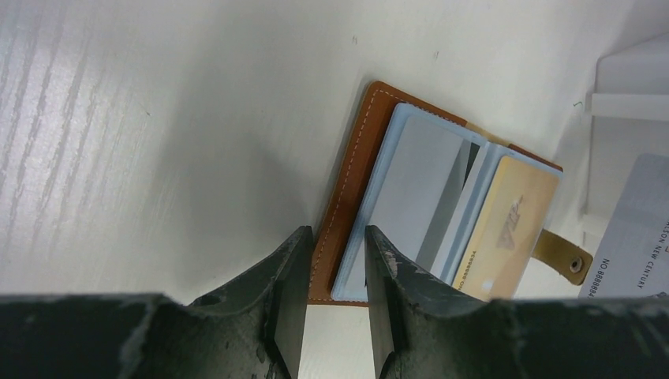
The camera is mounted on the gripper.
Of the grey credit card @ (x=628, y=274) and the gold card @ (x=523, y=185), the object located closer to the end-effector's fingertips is the gold card.
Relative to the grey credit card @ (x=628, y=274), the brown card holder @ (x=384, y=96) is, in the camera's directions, 135 millimeters to the left, 83 millimeters up and 40 millimeters back.
